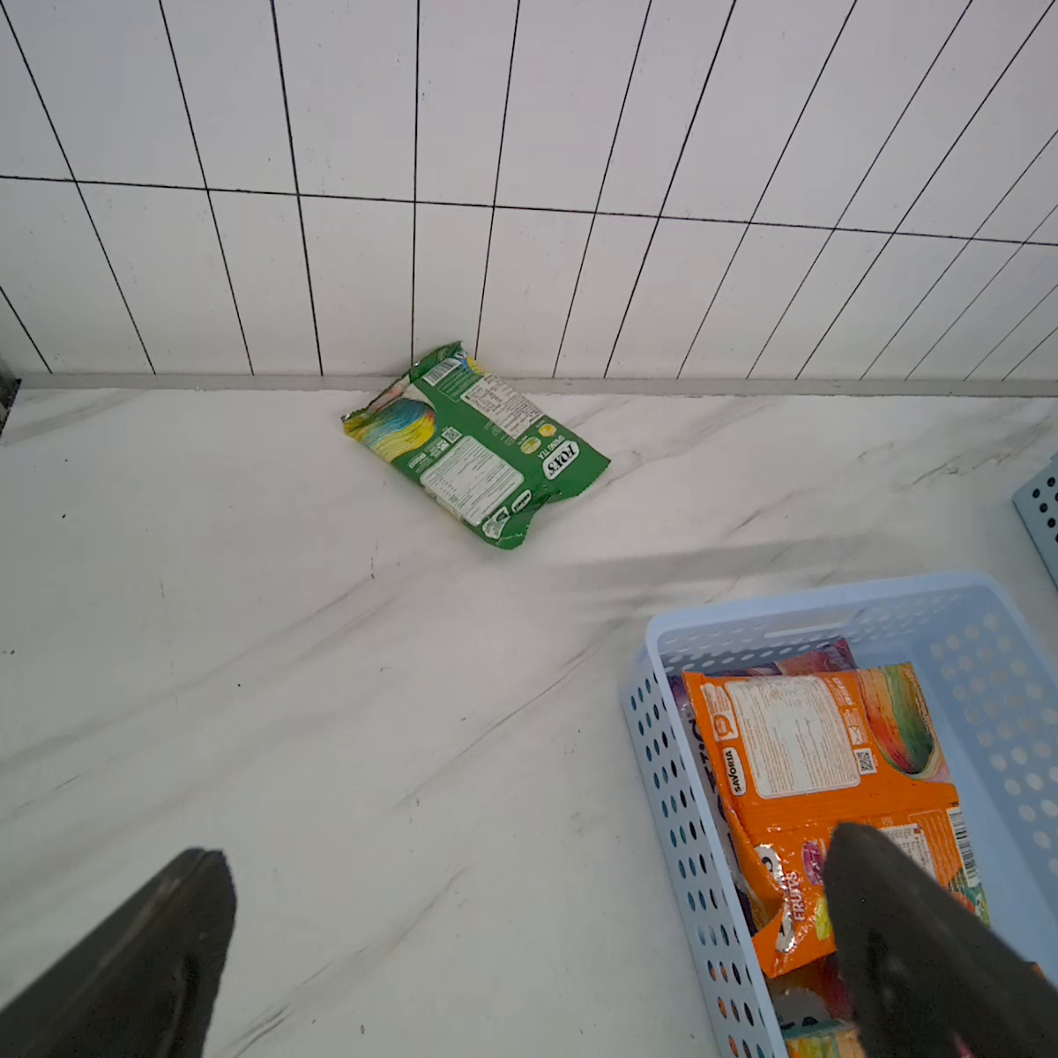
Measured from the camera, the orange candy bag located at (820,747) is 0.322 m away.
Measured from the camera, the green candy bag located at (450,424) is 0.468 m away.
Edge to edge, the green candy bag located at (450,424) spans 0.158 m.
